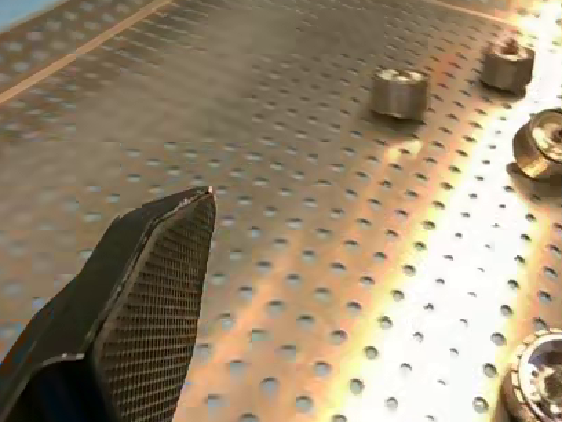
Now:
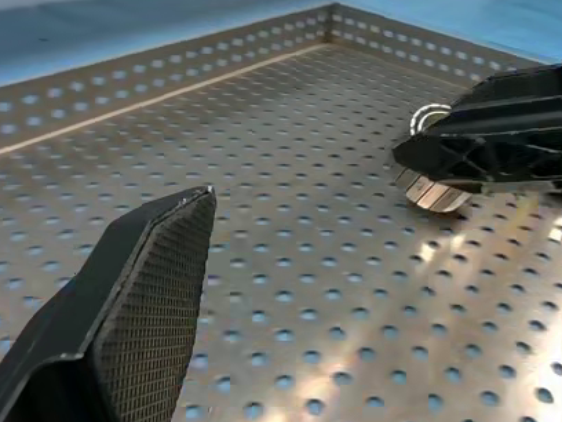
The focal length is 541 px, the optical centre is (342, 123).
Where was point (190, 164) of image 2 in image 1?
[160, 111]
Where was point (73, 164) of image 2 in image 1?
[40, 131]
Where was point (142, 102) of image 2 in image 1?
[81, 49]
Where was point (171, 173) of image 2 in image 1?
[145, 123]
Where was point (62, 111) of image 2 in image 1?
[4, 74]
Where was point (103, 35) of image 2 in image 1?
out of view
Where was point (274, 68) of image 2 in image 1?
out of view
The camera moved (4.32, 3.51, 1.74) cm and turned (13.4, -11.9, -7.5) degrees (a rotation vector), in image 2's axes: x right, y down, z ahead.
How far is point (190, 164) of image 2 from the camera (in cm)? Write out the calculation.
In image 1: (160, 111)
Lens distortion: small
With the camera's turn undone = (160, 111) rotated by (-13.4, 11.9, 7.5) degrees = (271, 221)
Shift in x = 271 - 190 = 81 px
Pixels from centre = 271 - 342 = -71 px
Depth = (focal length · move right - pixels from centre · move ahead) / shift = (541 · 4.32 - (-71) · 1.74) / 81 = (2337.12 - (-123.54)) / 81 = 2460.66 / 81 = 30.4 cm
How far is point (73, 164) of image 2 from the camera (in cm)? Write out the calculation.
In image 1: (40, 131)
Lens distortion: small
With the camera's turn undone = (40, 131) rotated by (-13.4, 11.9, 7.5) degrees = (162, 224)
Shift in x = 162 - 73 = 89 px
Pixels from centre = 162 - 342 = -180 px
Depth = (focal length · move right - pixels from centre · move ahead) / shift = (541 · 4.32 - (-180) · 1.74) / 89 = (2337.12 - (-313.2)) / 89 = 2650.32 / 89 = 29.8 cm
